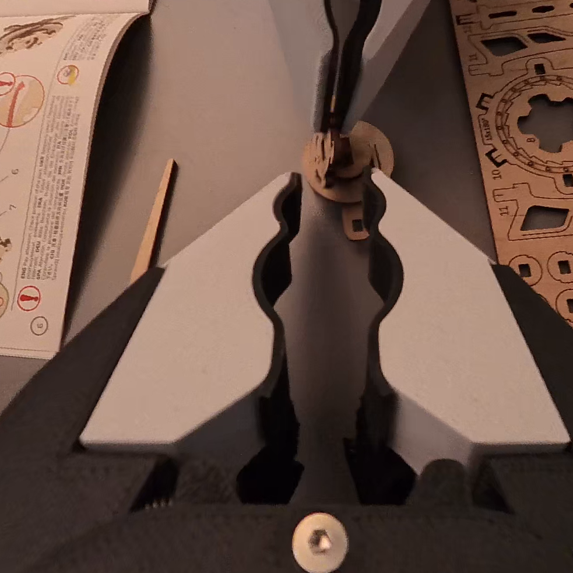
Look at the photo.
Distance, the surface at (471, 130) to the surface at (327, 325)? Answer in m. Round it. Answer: 0.09m
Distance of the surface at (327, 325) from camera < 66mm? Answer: no
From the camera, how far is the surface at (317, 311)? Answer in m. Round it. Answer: 0.16m
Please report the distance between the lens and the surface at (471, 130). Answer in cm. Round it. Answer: 16cm
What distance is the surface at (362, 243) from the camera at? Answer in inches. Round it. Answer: 6in
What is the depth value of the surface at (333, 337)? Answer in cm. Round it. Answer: 16cm
